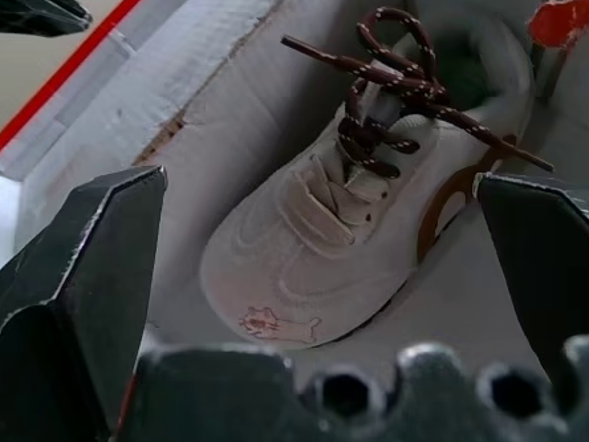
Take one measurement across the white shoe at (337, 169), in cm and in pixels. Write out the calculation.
Physical size ≈ 14.7 cm
Edge pixels: (202, 286), (505, 25)
Apparent size = √((505 − 202)² + (286 − 25)²) = 400 px
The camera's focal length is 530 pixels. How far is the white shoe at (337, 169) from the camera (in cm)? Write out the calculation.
Depth = focal length × physical size / apparent size = 530 × 14.7 / 400 = 19.5 cm
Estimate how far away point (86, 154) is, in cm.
20.4
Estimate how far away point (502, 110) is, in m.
0.182
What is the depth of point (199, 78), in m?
0.184
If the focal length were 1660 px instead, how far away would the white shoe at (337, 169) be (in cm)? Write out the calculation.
Depth = focal length × physical size / apparent size = 1660 × 14.7 / 400 = 61.0 cm
